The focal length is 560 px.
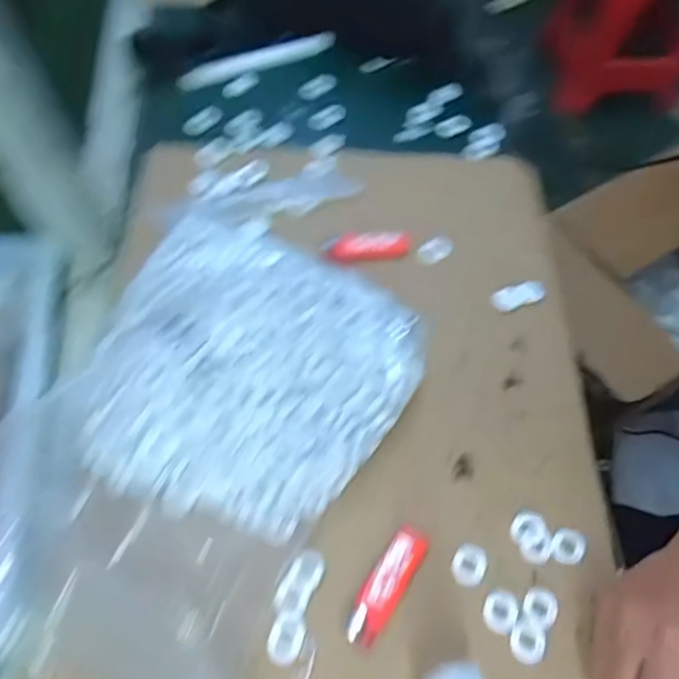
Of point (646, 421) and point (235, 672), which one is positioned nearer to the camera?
point (235, 672)

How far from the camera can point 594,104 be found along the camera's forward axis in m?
1.601

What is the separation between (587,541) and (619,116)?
1582mm

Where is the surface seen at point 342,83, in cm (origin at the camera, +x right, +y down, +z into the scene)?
(0.4, -30.1, 65.8)

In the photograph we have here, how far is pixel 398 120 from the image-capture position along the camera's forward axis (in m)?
0.653

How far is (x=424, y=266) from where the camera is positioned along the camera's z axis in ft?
1.739

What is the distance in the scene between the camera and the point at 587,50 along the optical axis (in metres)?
1.468

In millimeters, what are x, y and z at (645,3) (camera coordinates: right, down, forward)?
(761, -833, 1388)

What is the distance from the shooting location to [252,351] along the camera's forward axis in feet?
1.435

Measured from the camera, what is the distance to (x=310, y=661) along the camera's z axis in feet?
1.234

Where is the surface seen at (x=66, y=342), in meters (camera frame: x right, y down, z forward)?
(-0.234, 0.002, 0.479)

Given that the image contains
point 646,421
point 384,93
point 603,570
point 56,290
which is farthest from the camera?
point 646,421

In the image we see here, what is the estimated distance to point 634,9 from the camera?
139.0 cm

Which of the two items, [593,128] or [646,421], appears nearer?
[646,421]

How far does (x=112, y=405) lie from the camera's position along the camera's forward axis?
16.97 inches

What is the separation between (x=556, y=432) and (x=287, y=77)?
1.598 feet

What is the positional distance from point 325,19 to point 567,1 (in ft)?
3.209

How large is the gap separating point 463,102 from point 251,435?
56.00 inches

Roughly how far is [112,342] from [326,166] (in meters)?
0.285

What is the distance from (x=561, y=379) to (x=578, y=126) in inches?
56.12

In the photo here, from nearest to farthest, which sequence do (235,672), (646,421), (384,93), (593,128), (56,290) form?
(235,672)
(56,290)
(384,93)
(646,421)
(593,128)

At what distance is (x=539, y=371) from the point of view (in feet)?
1.589

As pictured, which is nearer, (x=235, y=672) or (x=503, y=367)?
(x=235, y=672)
